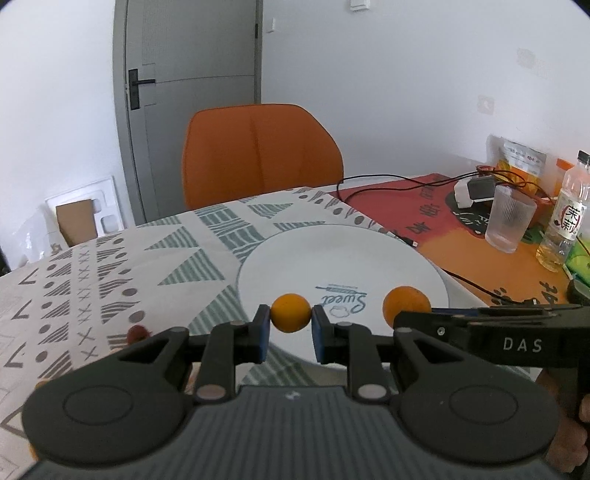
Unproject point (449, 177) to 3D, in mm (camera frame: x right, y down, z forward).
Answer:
(492, -220, 743)

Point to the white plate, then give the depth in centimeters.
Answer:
[324,254], 32.3 centimeters

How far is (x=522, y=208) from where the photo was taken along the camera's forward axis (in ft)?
1.09

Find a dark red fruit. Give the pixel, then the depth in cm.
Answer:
(138, 333), 21.1 cm

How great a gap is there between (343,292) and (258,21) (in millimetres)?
1749

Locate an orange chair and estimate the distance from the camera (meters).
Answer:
(258, 155), 0.744 meters

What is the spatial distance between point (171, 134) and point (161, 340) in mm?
1585

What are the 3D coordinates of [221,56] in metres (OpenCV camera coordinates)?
(-0.418, -1.108, 1.281)

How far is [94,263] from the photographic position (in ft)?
1.03

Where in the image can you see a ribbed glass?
(510, 218)

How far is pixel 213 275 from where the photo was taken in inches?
12.12

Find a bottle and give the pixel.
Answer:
[564, 221]

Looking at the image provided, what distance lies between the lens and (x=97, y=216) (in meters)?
1.29

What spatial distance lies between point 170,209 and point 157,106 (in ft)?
2.08

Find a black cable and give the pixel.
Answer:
[393, 179]

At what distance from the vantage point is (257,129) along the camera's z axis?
2.389 feet

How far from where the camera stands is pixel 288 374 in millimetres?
206

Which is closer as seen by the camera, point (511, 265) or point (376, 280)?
point (376, 280)

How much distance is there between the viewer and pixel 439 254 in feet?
1.21

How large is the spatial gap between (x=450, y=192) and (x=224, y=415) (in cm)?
71.3

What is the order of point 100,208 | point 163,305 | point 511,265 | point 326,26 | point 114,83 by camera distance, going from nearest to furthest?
point 163,305, point 511,265, point 326,26, point 114,83, point 100,208

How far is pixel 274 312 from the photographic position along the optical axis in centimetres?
14.4
